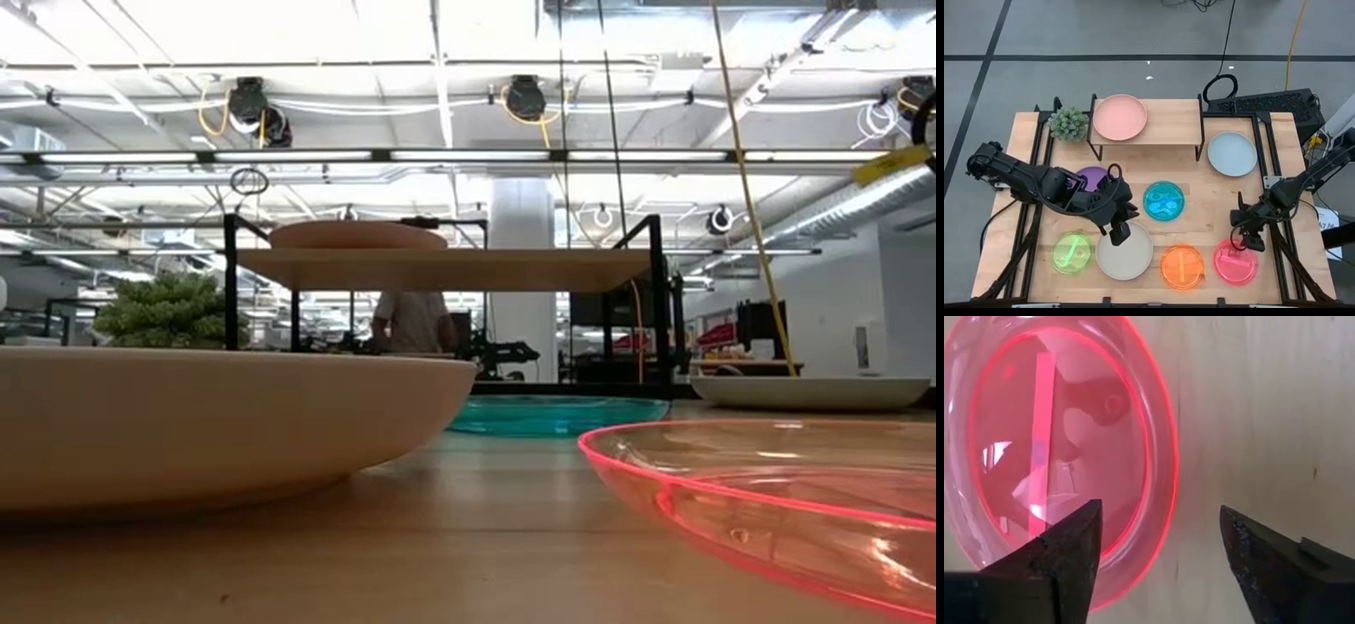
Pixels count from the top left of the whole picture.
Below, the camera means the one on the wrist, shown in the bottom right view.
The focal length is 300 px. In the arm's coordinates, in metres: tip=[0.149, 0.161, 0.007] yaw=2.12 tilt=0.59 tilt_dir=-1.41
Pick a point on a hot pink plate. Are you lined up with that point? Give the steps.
Hot pink plate: at (1053, 437)
Going straight down, the gripper lands at: (1173, 500)
Offset right in the image ~ -0.065 m
Offset up in the image ~ 0.022 m
Image right, in the arm's axes = (cos(yaw), sin(yaw)) = (cos(2.12), sin(2.12)) = (-0.522, 0.853)
Image up, in the arm's axes = (-sin(yaw), cos(yaw)) = (-0.853, -0.522)
Move = offset right * image right + offset up * image up = -0.065 * (-0.522, 0.853) + 0.022 * (-0.853, -0.522) = (0.015, -0.067) m
Goal = tip + move = (0.149, 0.161) + (0.015, -0.067) = (0.164, 0.094) m
Distance to move = sqrt(0.015**2 + (-0.067)**2) = 0.069 m
Lined up (within 0.02 m)? 0.069 >= 0.02, so no
